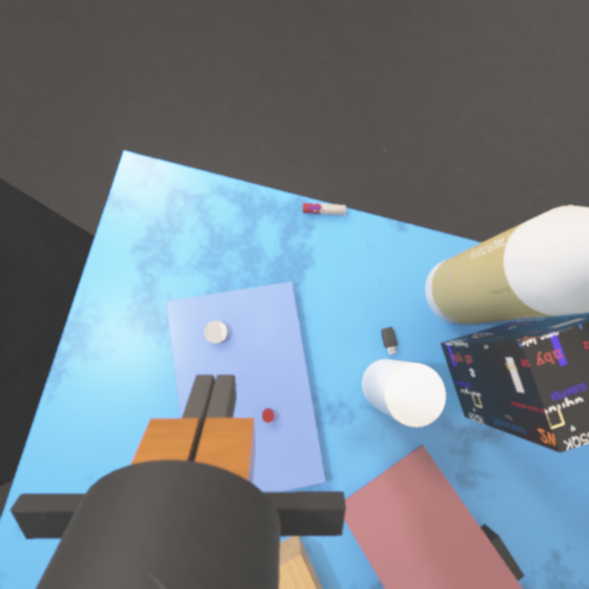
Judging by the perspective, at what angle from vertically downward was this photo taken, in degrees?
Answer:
9 deg
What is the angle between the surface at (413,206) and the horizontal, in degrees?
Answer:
0 deg
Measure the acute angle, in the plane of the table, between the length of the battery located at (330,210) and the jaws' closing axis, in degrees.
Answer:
2 deg
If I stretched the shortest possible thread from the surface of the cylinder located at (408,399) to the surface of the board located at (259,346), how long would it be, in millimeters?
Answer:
52 mm
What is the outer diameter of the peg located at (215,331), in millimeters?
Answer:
21 mm
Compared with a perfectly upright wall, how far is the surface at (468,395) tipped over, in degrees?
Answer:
0 deg
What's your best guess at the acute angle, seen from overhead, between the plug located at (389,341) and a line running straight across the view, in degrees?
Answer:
77 deg
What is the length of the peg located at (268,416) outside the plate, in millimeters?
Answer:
8 mm
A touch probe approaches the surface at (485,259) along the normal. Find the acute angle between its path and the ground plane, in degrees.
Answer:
0 deg
